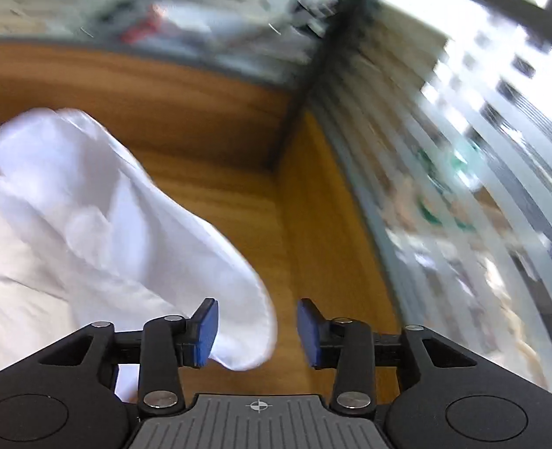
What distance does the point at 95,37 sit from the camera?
0.946ft

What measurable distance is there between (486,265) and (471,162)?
0.081 meters

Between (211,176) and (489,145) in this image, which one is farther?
(211,176)

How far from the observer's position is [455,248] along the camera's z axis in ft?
0.757

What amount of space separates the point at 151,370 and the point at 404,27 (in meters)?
0.327

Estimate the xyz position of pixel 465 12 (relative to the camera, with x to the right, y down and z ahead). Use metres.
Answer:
(0.163, -0.177, 0.197)

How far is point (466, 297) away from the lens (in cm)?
21.2

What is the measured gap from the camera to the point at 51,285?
0.217 metres

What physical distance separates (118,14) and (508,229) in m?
0.424

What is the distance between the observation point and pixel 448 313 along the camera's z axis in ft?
0.722

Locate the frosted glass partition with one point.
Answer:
(482, 184)

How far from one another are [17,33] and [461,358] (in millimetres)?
478

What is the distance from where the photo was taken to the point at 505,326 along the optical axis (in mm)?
173

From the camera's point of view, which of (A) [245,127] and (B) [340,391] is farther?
(A) [245,127]

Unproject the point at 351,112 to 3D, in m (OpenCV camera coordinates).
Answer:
(0.081, -0.118, 0.324)

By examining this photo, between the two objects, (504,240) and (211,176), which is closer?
(504,240)

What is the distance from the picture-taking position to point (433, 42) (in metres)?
0.235

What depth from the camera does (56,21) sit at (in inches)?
10.20
